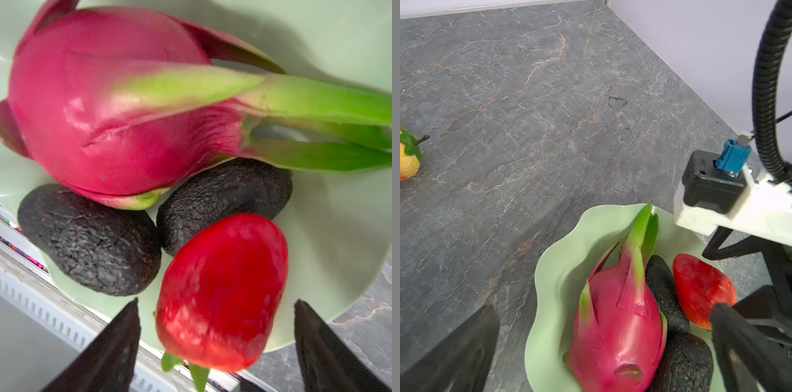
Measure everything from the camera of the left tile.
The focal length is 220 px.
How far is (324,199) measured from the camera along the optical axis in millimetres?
107

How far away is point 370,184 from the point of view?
0.284 feet

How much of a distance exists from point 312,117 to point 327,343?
73 millimetres

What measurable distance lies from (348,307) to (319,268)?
20 mm

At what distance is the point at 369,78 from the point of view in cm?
7.6

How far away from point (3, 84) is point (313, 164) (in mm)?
172

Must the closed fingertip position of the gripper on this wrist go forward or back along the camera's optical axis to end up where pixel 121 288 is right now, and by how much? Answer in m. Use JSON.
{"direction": "forward", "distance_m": 0.029}

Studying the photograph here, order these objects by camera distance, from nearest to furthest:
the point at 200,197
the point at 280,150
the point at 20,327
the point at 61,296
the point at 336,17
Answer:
the point at 336,17 → the point at 280,150 → the point at 200,197 → the point at 61,296 → the point at 20,327

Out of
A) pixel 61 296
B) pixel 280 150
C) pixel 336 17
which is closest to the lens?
pixel 336 17

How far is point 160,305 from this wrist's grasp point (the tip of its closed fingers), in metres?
0.023

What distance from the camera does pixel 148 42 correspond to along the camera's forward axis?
0.081m

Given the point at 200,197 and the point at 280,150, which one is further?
the point at 200,197

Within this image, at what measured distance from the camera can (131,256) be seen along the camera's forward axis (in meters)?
0.121

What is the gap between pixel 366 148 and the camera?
0.087 meters

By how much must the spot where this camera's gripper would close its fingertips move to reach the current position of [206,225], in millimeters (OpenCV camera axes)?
(-1, -32, 30)

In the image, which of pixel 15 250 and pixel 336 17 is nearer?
pixel 336 17

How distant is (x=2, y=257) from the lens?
0.298 meters

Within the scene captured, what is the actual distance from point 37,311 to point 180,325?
12.38 inches

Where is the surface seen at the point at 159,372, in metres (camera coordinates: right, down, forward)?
(-0.041, 0.191, 0.265)

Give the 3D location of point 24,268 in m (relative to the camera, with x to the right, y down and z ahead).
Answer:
(-0.209, 0.083, 0.294)

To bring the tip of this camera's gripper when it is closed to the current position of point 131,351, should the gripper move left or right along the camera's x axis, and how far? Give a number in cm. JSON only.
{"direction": "left", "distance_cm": 3.2}

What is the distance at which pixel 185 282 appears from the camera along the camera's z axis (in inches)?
3.51

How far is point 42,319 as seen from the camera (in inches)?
12.34

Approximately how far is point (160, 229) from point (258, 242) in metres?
0.071

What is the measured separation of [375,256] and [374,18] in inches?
3.23

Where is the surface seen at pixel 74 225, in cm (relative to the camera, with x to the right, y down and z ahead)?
(-6.2, 1.4, 12.1)

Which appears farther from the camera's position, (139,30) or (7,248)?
(7,248)
